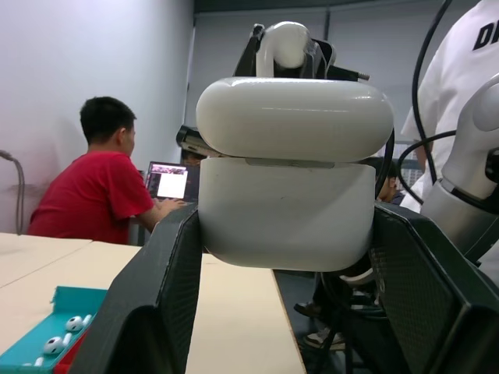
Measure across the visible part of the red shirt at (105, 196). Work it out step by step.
Real span ≈ 32.6 cm
Endpoints: (47, 191), (152, 201)
Span in pixels = sqrt((152 - 47)^2 + (201 - 191)^2) = 105 px
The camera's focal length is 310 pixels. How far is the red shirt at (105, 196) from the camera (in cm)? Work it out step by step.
Distance from the camera = focal length * real span / span in pixels = 310 * 32.6 / 105 = 96.2 cm
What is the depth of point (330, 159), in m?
0.082
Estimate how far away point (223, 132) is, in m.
0.080
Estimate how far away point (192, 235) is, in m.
0.085
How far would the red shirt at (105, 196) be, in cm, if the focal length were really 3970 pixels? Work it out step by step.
Distance from the camera = focal length * real span / span in pixels = 3970 * 32.6 / 105 = 1232.6 cm
